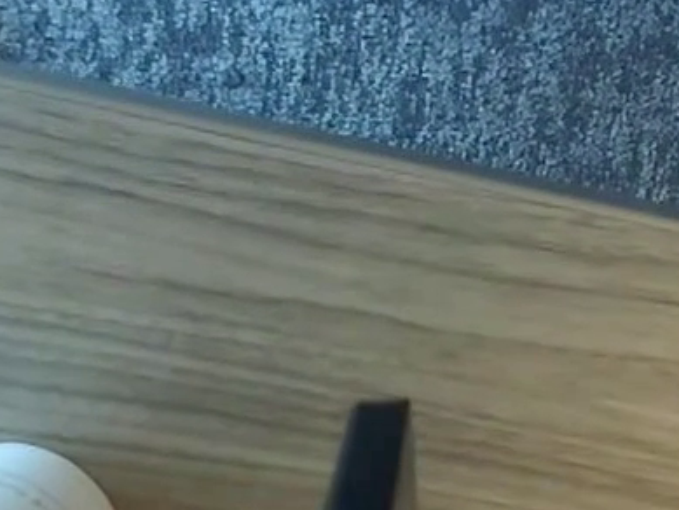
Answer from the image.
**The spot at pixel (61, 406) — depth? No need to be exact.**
About 368 millimeters

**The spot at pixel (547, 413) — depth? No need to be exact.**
About 339 millimeters

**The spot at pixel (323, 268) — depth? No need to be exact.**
About 348 millimeters

